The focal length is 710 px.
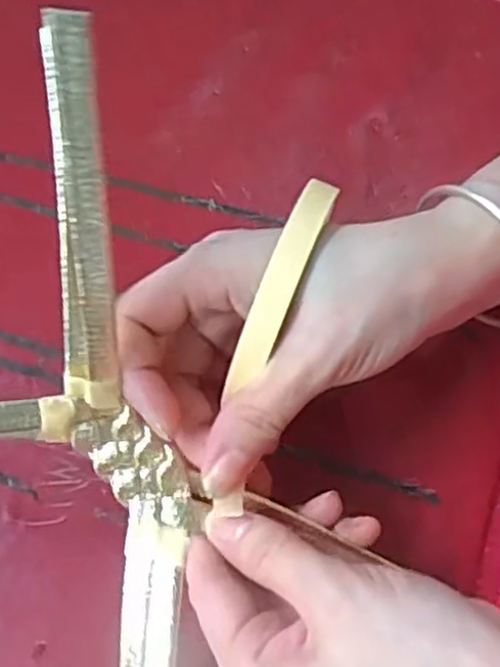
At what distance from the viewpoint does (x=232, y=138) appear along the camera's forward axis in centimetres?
35.0

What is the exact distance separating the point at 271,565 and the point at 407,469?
0.095m

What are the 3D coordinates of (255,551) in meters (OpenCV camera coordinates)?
(0.002, 0.065, 0.206)

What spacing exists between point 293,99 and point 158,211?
0.094 metres

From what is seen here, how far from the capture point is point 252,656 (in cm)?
19.0

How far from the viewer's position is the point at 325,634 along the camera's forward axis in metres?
0.180

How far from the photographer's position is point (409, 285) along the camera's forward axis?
210 mm

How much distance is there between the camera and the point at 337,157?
13.68 inches

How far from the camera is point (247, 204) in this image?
0.334m

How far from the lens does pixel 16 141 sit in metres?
0.345

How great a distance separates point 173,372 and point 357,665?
0.341 ft

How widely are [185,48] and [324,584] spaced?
28.4 centimetres

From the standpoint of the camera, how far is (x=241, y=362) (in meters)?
0.217

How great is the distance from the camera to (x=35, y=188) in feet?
1.091

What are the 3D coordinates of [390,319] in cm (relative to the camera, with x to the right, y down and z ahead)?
(4.2, -0.3, 21.1)

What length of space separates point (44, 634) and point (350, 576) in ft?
0.412

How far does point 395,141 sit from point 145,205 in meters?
0.126

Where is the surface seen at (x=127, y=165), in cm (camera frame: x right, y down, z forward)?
(-5.6, -7.7, 33.9)
